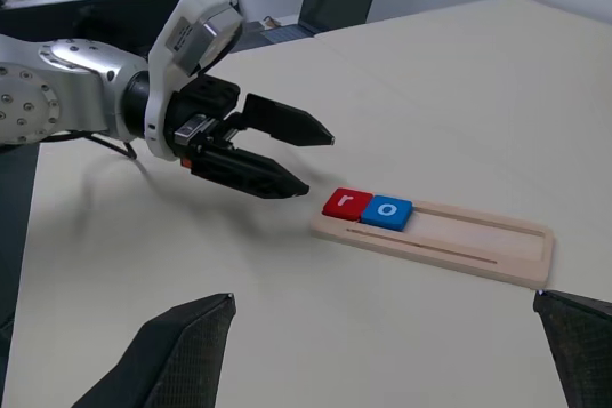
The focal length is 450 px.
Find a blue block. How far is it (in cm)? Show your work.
Position in the image: (386, 213)
Opposite edges: (367, 208), (409, 217)
Size in the image = √((409 - 367)² + (217 - 208)²) = 43 px
Physical size ≈ 3.2 cm
Distance = focal length · physical size / size in the image = 450 · 3.2 / 43 = 33.5 cm
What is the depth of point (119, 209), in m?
0.370
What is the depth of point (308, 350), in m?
0.252
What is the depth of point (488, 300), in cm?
27.4
